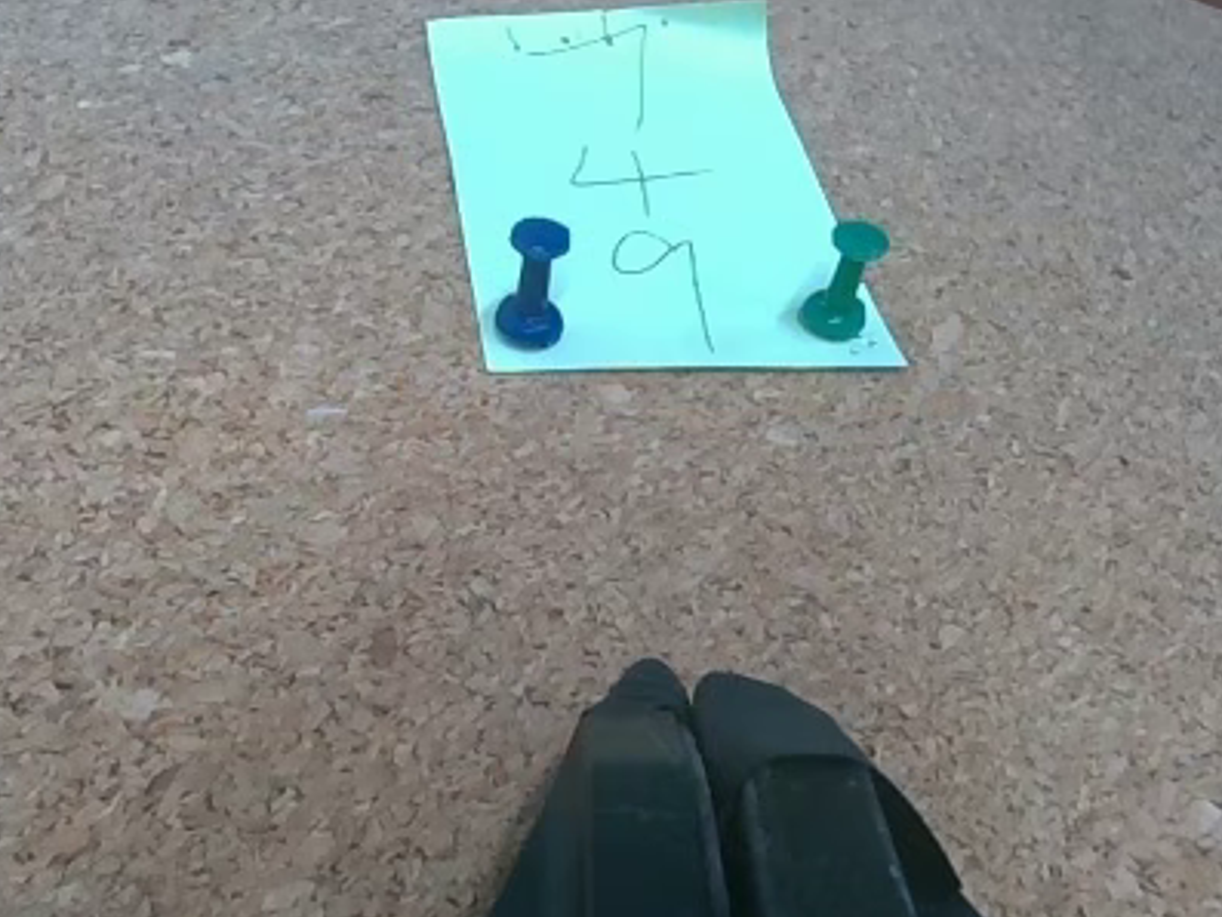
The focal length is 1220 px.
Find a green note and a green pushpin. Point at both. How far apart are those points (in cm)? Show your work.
Green note: at (632, 127), depth ≈ 17.3 cm
Green pushpin: at (835, 315), depth ≈ 14.9 cm
Gap across the image ≈ 4.1 cm
Depth gap = 17.3 - 14.9 = 2.4 cm
Total distance = √(gap across the image² + depth gap²) = √(4.1² + 2.4²) = 4.8 cm
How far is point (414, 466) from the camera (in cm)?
12.5
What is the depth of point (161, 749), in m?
0.100
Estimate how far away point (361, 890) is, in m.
0.095
